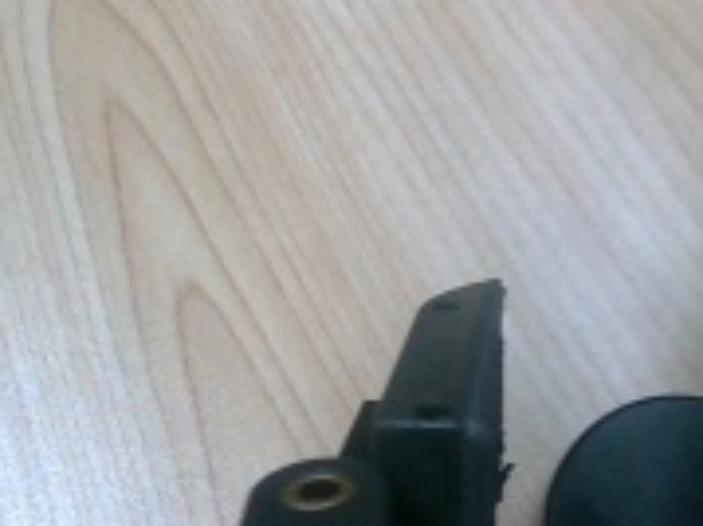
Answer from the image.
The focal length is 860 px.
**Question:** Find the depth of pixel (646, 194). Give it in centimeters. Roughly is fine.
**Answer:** ~18 centimeters

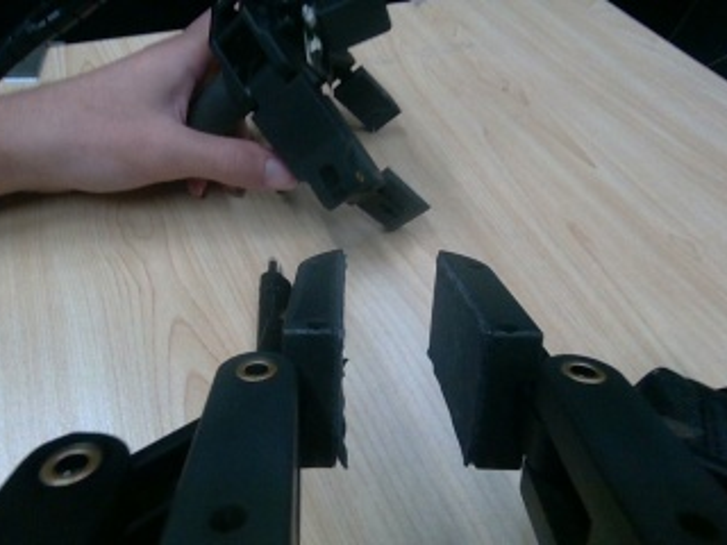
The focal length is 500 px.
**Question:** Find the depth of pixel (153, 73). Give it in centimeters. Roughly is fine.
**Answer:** ~23 centimeters

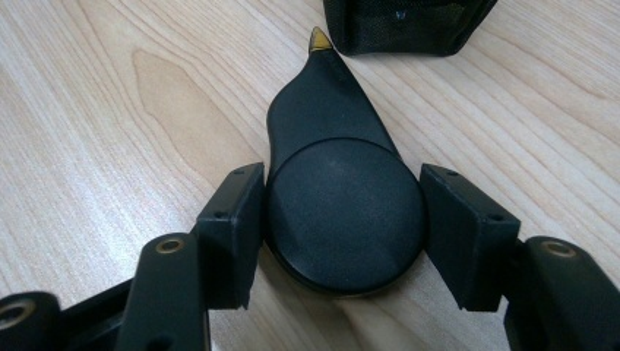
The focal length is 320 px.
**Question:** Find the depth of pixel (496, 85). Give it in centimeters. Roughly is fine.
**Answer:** ~13 centimeters

